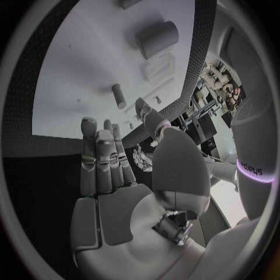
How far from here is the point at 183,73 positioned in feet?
0.63

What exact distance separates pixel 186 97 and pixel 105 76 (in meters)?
0.46

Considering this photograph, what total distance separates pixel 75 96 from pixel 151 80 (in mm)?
168

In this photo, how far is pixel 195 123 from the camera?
3.602ft

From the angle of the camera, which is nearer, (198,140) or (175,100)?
(175,100)

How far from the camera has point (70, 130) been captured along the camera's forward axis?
15.8cm

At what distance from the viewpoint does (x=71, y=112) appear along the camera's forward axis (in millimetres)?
124

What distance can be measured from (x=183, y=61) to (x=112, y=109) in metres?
0.22

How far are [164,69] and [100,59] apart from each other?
145 mm

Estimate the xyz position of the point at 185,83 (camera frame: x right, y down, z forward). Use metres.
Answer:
(0.192, -0.184, 0.252)

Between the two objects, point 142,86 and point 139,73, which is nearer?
point 139,73

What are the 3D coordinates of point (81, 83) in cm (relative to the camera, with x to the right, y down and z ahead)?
(-9.2, -7.4, 9.7)

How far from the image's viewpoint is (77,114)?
13.7cm

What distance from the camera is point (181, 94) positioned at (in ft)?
1.07

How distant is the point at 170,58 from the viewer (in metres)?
0.13

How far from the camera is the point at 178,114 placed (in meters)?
0.64

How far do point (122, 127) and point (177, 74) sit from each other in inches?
9.84

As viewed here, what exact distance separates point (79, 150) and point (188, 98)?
2.060ft

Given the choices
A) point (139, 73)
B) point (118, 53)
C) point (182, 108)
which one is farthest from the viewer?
point (182, 108)

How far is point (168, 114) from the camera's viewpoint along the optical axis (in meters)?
0.49

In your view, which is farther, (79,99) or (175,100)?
(175,100)

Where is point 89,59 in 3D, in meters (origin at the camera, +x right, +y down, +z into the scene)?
(-0.068, -0.091, 0.076)

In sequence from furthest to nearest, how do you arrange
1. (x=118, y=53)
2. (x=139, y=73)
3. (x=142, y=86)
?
(x=142, y=86)
(x=139, y=73)
(x=118, y=53)
